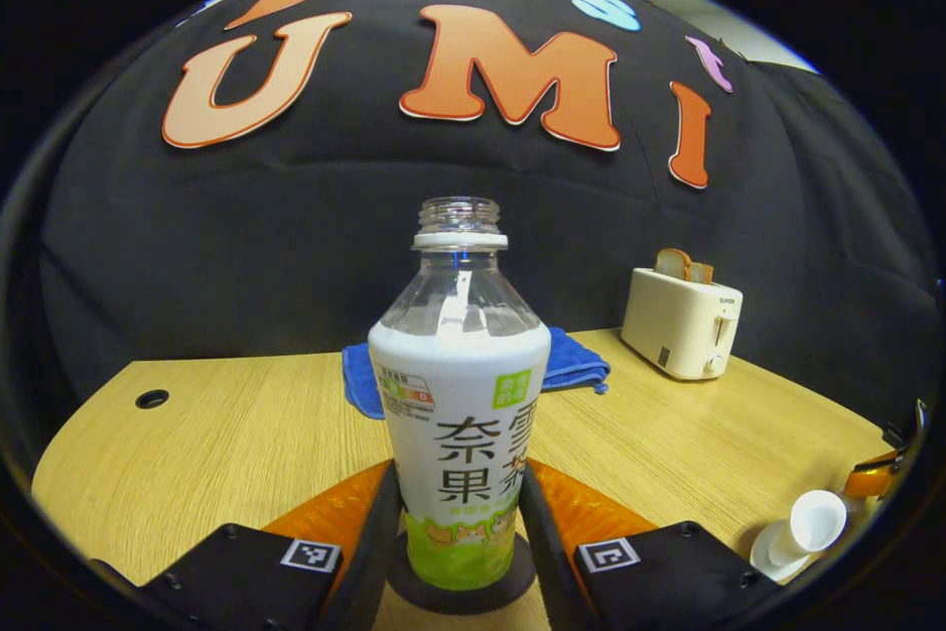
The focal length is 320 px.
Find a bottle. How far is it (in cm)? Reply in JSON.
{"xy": [459, 340], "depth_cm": 7.9}
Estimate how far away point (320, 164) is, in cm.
33.8
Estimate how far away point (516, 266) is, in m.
0.48
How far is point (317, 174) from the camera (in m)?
0.34
